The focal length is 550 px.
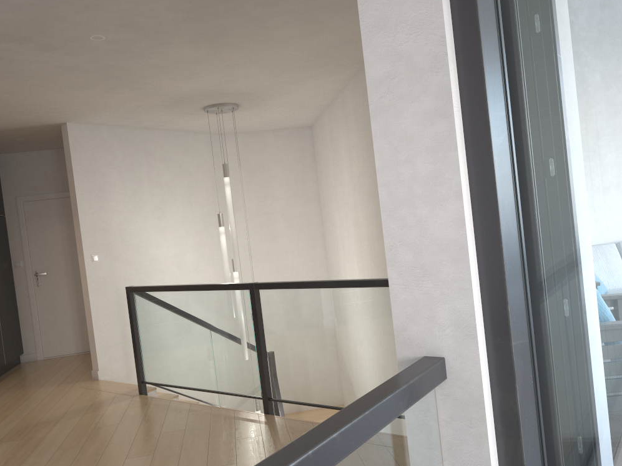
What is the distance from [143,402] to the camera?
4834 millimetres

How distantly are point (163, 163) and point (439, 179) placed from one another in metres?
5.91

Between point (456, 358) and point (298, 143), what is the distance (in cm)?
669

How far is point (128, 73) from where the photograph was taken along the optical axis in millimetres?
4280

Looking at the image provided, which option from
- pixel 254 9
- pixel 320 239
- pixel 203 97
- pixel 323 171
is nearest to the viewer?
pixel 254 9

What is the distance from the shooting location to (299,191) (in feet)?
25.3

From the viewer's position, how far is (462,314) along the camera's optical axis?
1.19 metres

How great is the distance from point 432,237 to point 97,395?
486 centimetres

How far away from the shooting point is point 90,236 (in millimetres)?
5850

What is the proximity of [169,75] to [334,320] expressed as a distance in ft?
7.77

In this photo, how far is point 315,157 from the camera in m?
7.69

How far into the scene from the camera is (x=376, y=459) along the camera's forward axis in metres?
1.01

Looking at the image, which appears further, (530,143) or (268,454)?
(268,454)

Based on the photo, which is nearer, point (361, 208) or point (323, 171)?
point (361, 208)

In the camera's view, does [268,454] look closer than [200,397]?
Yes

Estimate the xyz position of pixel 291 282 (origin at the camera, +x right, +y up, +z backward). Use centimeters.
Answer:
(-14, -35, -392)

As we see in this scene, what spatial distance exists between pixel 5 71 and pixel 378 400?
3935mm

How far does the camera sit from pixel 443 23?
45.7 inches

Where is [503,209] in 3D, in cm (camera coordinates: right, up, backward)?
(41, 5, -119)

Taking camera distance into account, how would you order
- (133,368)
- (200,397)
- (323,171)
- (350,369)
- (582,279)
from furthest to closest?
(323,171) → (133,368) → (200,397) → (350,369) → (582,279)

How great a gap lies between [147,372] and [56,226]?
3.16 m

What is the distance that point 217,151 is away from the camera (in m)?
7.43

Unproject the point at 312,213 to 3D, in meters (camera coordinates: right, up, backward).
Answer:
(0.02, 0.28, -7.74)
